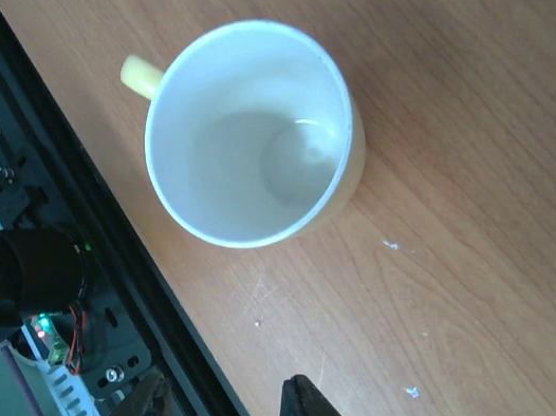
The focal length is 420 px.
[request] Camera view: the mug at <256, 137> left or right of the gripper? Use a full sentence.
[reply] Aligning the TCP with the mug at <256, 137> requires a shift to the right.
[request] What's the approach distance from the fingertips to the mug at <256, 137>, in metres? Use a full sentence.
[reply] Looking down the gripper's axis, the fingertips are behind the mug at <256, 137> by 0.161 m.
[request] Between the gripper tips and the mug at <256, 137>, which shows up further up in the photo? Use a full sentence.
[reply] In the photo, the mug at <256, 137> appears further up.
